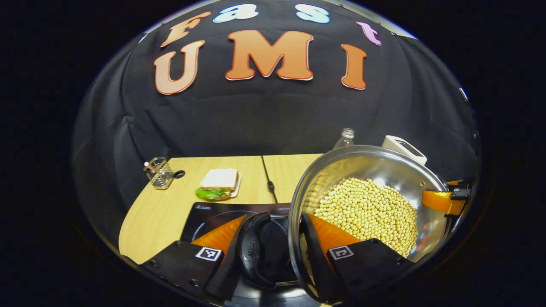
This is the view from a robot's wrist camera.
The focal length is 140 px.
- How much extra depth does the black induction cooktop at pixel x=204, y=215 have over the black side handle at pixel x=256, y=251? No need to be exact.
- 7 inches.
- How much extra depth does the plate at pixel x=235, y=190 have over the steel pot at pixel x=384, y=163? No need to be exact.
- 8 inches.
- How much extra depth does the surface at x=283, y=77 have over the surface at x=233, y=182? No need to be exact.
- 3 inches.
- How much extra depth does the surface at x=328, y=58 have over the surface at x=160, y=177? No need to be exact.
- 2 inches.
- How much extra depth does the surface at x=299, y=123 have over the surface at x=258, y=195? No need to be exact.
- 7 inches.
